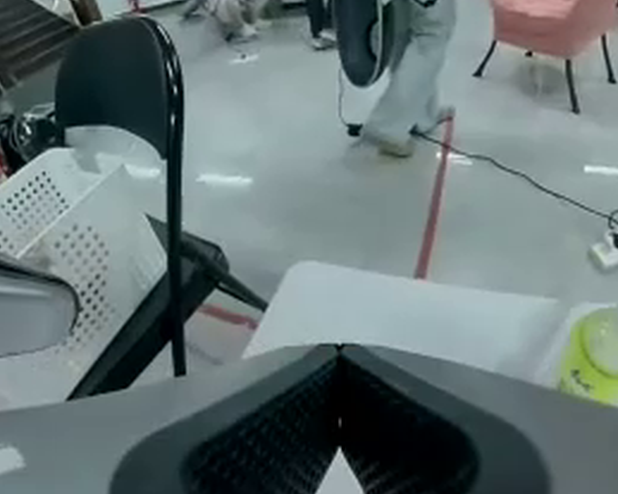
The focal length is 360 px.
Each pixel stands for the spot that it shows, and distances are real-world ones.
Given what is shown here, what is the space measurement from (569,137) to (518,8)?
63.7 centimetres

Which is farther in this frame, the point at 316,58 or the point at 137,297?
the point at 316,58

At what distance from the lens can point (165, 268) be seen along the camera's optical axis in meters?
0.602

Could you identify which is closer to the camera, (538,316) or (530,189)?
(538,316)

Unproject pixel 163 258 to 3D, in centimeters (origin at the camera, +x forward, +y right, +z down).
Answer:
(59.3, -24.1, 2.5)

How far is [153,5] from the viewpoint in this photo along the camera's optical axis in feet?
13.907

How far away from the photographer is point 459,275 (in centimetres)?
95.5

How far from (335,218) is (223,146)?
814 millimetres

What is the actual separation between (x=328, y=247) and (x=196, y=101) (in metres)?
1.631

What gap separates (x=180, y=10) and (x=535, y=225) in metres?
4.738

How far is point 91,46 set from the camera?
0.521 meters

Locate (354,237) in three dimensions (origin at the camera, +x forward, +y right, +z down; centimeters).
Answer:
(114.3, 14.3, -2.8)

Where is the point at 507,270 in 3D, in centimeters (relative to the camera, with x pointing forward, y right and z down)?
(92.3, 54.0, 8.2)

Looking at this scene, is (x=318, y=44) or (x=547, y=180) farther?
(x=318, y=44)

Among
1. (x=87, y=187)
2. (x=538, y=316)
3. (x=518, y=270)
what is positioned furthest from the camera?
(x=518, y=270)

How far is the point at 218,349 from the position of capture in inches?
38.11

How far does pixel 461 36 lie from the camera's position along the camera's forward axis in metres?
2.114

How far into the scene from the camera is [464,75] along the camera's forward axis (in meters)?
1.728

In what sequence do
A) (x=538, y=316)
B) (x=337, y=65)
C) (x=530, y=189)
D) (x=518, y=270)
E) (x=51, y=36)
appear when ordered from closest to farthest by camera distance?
(x=538, y=316) → (x=518, y=270) → (x=530, y=189) → (x=337, y=65) → (x=51, y=36)

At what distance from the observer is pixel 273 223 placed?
1.271 meters

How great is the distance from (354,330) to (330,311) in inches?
1.67

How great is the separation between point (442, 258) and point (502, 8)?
125.8 cm

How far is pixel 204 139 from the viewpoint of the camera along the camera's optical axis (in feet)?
5.943
